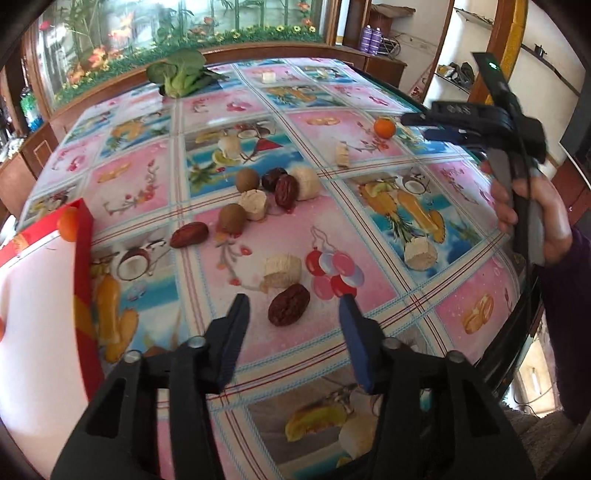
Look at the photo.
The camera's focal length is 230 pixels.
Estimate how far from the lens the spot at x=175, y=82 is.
303 mm
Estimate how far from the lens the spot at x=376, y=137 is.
281 mm
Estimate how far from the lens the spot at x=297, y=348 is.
128 mm
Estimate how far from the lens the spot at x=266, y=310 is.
141 mm
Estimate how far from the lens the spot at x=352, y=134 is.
275 mm
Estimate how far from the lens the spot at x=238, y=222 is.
163 mm
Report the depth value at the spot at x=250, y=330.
133 mm
